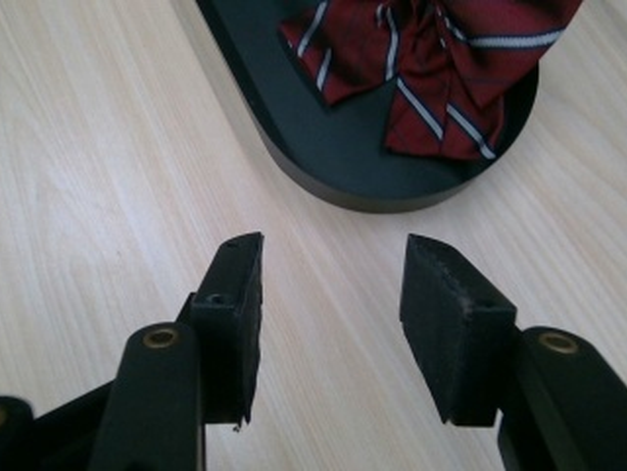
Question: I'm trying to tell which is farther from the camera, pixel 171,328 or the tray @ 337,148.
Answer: The tray @ 337,148

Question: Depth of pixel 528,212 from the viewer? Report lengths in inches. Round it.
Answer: 10in

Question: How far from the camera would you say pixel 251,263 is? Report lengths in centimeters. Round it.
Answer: 9cm

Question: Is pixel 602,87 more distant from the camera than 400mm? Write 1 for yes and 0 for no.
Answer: 0

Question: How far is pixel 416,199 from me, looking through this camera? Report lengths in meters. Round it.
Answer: 0.21m

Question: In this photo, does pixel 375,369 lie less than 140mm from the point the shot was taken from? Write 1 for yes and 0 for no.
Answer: 0

